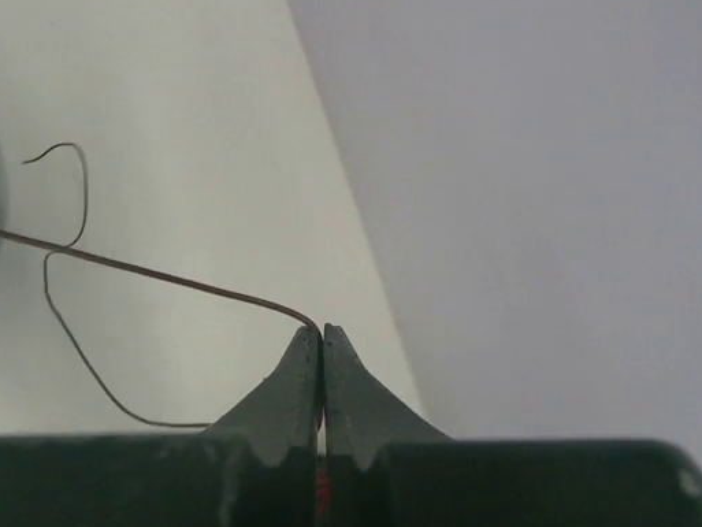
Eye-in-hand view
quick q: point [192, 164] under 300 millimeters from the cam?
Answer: No
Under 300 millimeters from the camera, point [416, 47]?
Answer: No
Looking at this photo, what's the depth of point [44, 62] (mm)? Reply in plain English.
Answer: The depth of point [44, 62] is 433 millimeters.
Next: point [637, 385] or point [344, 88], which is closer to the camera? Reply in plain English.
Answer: Looking at point [637, 385] and point [344, 88], what sits nearer the lens is point [637, 385].
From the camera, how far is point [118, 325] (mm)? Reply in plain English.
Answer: The photo places point [118, 325] at a depth of 430 millimeters.
